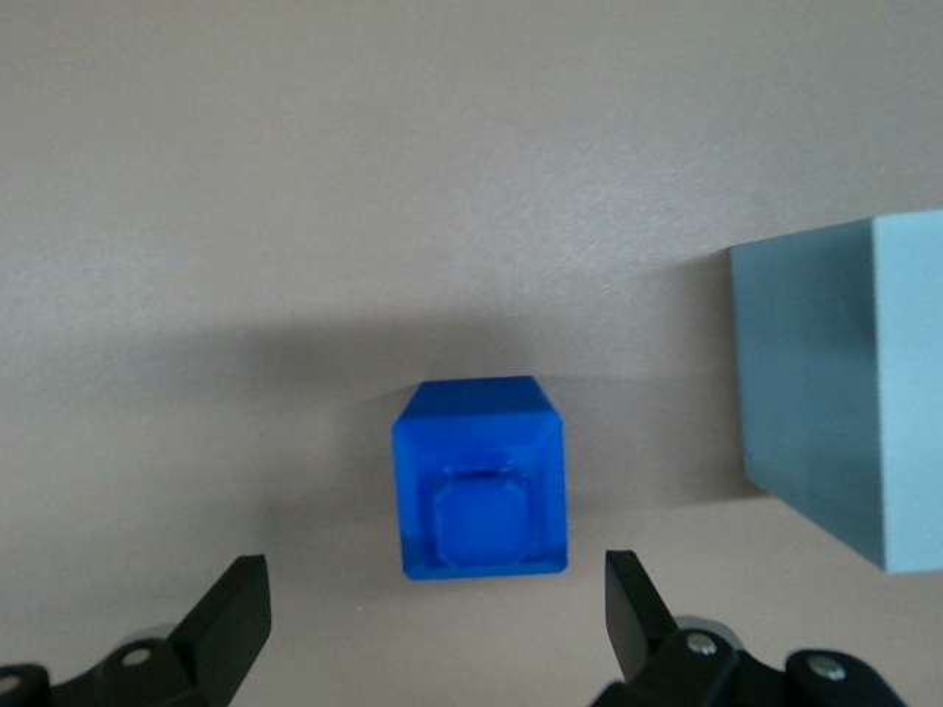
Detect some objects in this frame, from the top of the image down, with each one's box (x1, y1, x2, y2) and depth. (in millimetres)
- blue plastic cube: [732, 211, 943, 571], 149 mm
- blue plastic cube: [392, 377, 567, 579], 146 mm

